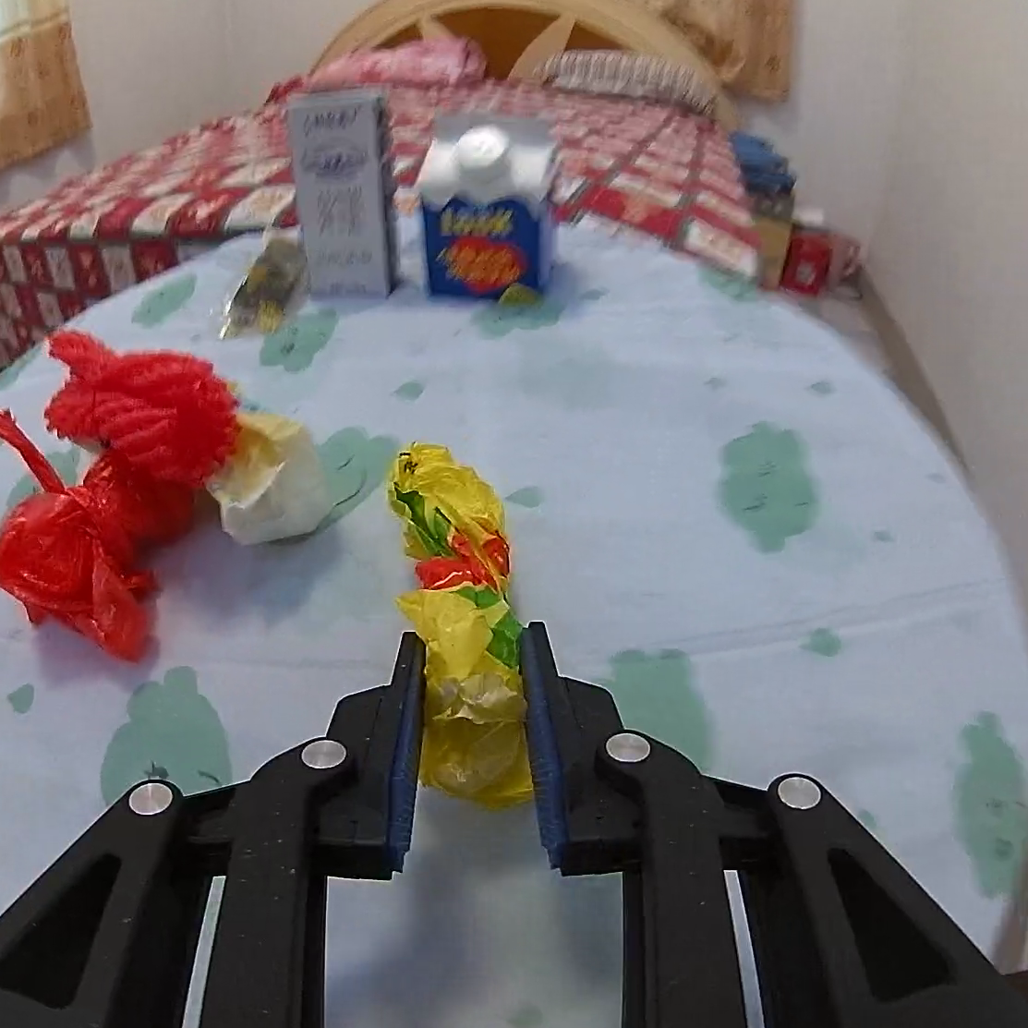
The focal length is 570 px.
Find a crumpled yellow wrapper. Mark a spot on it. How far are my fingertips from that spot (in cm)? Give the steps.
Where the fingertips would meet: pixel (470, 660), depth ≈ 12.9 cm
Crumpled yellow wrapper: pixel (455, 526), depth ≈ 15.4 cm
Forward = object depth - fingertip depth = 15.4 - 12.9 = 2.5 cm
Right of the fingertips ≈ -0.4 cm
Down from the fingertips ≈ -3.0 cm
Distance = sqrt(forward^2 + right^2 + down^2) = sqrt(2.5^2 + (-0.4)^2 + (-3.0)^2) = 3.9 cm
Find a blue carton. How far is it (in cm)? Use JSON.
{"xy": [488, 237], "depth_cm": 29.9}
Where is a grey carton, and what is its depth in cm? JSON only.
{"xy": [343, 192], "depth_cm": 29.3}
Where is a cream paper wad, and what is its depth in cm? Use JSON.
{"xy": [280, 488], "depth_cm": 17.3}
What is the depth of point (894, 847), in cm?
10.3
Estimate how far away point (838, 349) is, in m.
0.281
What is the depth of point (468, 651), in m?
0.104
